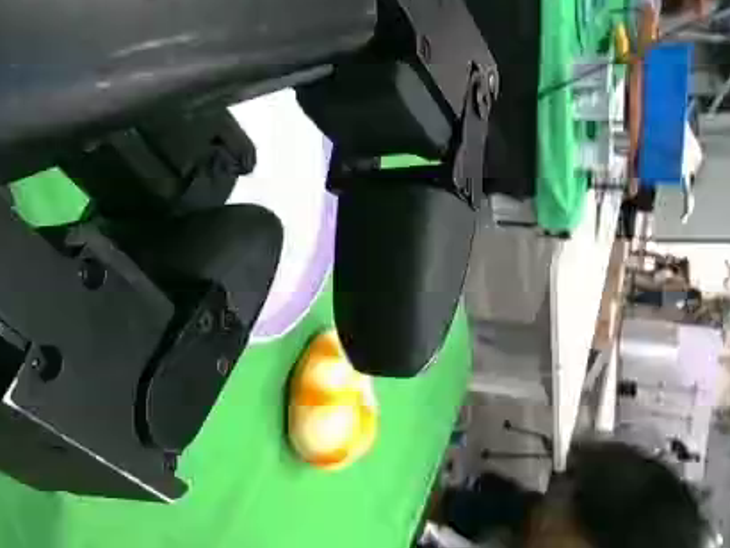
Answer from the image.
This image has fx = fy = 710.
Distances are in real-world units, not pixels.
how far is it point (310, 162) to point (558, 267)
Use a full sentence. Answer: The Euclidean distance from point (310, 162) to point (558, 267) measures 0.825 m.
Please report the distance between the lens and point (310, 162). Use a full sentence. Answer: The range from the camera to point (310, 162) is 0.493 m.
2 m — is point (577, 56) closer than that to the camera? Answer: yes
